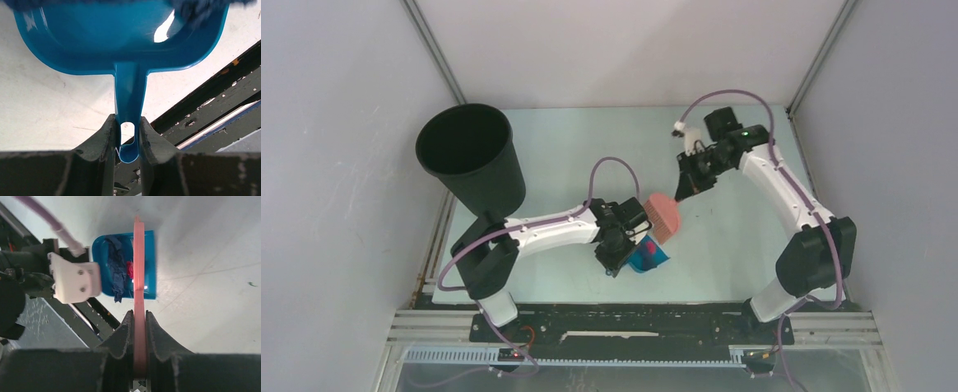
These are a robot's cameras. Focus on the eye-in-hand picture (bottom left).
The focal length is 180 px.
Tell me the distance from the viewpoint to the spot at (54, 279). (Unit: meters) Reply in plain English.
The distance from the camera to the spot at (54, 279) is 0.212 meters.
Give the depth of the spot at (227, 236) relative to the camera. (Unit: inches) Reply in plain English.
Along the camera's viewing axis, the spot at (227, 236) is 9.7 inches out.
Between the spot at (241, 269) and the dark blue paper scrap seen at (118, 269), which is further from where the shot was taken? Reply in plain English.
Checking the dark blue paper scrap seen at (118, 269) against the spot at (241, 269), the farther from the camera turns out to be the dark blue paper scrap seen at (118, 269).
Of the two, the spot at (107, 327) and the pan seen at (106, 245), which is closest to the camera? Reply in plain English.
Comparing how far the spot at (107, 327) and the pan seen at (106, 245) are from the camera, the nearer is the pan seen at (106, 245).
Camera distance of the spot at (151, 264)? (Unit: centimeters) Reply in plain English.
In this image, the depth of the spot at (151, 264) is roughly 32.0 centimeters.
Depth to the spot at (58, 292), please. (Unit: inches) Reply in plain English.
The depth of the spot at (58, 292) is 8.4 inches.
